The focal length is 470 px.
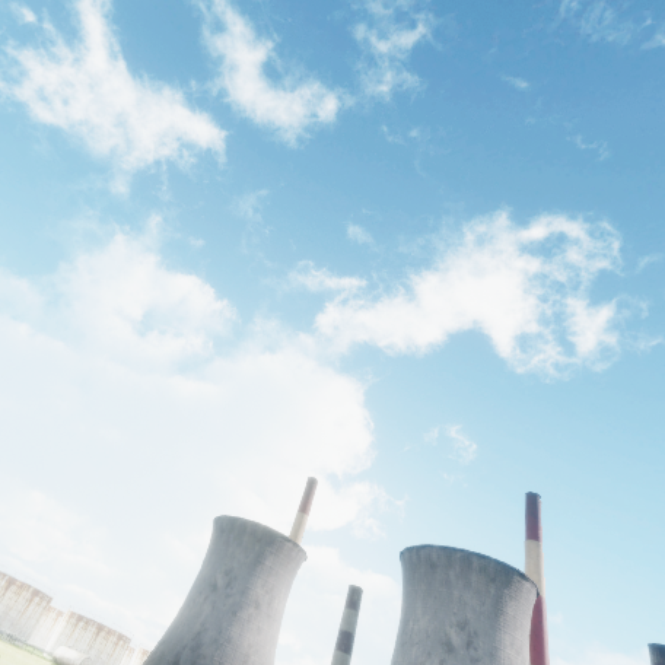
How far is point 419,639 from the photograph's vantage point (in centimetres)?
8244

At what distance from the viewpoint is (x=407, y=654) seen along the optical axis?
82161mm

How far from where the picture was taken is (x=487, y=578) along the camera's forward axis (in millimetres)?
85526

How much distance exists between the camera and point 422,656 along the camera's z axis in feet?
263

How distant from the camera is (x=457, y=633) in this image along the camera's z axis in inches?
3176

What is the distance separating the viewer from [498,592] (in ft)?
278

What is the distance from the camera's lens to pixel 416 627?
84.2 meters

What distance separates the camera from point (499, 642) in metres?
80.7

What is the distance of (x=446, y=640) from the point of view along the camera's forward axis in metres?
80.3
